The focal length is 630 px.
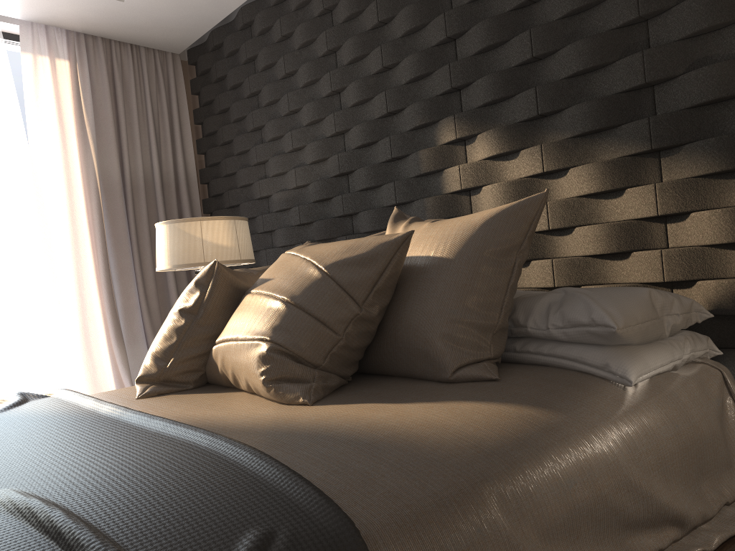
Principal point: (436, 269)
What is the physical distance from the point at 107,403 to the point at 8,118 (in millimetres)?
2726

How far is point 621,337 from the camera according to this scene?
1.51 meters

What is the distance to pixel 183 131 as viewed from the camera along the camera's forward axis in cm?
427

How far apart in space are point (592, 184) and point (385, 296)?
81 cm

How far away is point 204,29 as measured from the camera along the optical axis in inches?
154

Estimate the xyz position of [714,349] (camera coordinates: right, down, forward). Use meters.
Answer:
(0.78, 0.23, 1.76)

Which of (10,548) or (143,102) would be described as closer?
(10,548)

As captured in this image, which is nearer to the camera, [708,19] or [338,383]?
[338,383]

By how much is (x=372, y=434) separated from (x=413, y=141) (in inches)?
68.0

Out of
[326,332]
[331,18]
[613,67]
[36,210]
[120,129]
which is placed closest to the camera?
[326,332]

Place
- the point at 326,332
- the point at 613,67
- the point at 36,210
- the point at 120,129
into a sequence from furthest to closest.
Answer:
1. the point at 120,129
2. the point at 36,210
3. the point at 613,67
4. the point at 326,332

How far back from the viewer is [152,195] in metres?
4.10

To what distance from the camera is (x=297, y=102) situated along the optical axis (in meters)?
3.29

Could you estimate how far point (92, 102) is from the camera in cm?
377

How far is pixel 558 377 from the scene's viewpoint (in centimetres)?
155

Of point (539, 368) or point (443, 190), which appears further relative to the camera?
point (443, 190)

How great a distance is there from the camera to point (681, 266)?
1856mm

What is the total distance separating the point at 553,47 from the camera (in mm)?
2126

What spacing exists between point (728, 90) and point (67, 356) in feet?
11.8

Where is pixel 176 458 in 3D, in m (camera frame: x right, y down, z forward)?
(-0.44, 0.32, 1.06)

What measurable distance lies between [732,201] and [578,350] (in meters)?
0.63

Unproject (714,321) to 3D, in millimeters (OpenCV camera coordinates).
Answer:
(799, 149, 1817)

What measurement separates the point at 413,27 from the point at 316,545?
7.34 feet
